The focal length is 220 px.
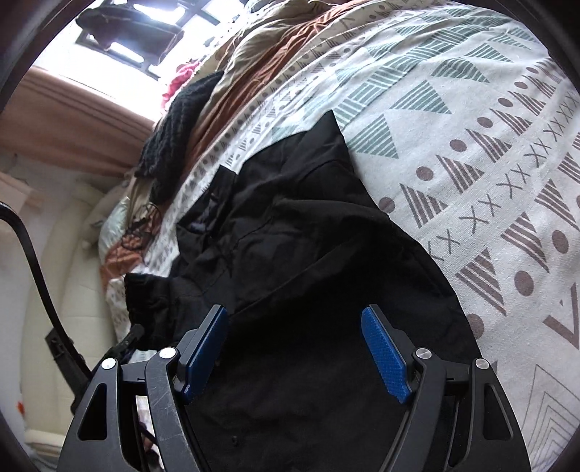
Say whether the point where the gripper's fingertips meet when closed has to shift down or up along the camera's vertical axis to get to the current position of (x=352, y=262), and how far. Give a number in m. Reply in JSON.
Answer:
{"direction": "up", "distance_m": 0.028}

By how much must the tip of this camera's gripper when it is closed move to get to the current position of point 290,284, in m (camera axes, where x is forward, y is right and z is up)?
(0.050, -0.002, 0.008)

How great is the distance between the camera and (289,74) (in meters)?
0.385

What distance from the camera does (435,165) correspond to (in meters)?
0.150

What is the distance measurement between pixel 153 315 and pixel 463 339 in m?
0.356

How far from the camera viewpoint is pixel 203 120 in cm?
58.6

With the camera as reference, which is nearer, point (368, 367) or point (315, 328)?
point (368, 367)

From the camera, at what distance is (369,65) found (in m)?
0.238

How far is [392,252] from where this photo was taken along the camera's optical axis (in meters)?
0.141

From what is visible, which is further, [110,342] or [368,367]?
[110,342]

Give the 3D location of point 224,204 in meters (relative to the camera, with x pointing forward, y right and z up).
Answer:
(0.330, -0.105, 0.069)

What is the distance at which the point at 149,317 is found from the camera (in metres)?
0.270

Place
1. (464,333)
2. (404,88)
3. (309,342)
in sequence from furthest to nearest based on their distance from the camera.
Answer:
(404,88)
(309,342)
(464,333)

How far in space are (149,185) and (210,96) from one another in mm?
526

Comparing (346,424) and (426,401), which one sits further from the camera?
(346,424)

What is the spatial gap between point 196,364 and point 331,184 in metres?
0.161

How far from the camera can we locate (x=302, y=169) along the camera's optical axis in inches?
7.94

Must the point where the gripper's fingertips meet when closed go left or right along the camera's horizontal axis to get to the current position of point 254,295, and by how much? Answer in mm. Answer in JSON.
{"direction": "left", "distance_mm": 36}

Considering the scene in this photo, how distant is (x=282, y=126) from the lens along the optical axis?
13.31 inches

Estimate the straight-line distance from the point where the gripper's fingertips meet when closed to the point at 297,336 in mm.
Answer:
59

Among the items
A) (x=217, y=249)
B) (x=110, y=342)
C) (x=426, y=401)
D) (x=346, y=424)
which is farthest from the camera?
(x=110, y=342)

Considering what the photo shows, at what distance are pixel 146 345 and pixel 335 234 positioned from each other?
301mm

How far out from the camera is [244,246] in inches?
9.45

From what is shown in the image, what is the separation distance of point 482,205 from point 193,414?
0.414 metres

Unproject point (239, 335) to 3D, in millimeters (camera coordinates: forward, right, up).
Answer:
(215, -54, -88)

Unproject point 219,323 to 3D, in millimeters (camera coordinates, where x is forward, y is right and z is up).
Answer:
(104, -36, -37)

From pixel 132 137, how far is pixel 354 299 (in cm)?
155.2
